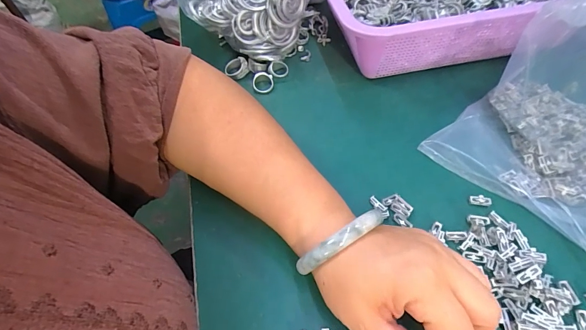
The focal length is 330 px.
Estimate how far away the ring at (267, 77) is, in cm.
37.1
